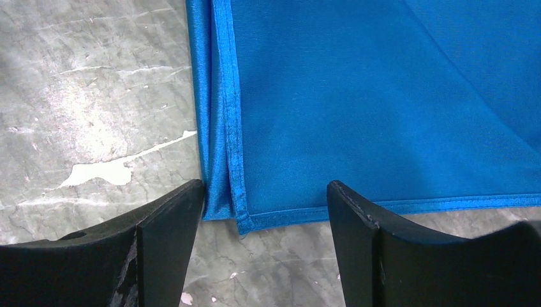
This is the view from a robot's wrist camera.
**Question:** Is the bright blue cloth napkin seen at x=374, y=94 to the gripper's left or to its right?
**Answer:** right

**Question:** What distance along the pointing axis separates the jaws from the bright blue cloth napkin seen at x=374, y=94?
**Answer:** 53 mm

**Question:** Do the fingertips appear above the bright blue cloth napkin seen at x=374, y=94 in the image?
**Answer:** no

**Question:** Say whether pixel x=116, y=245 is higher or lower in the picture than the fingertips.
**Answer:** lower

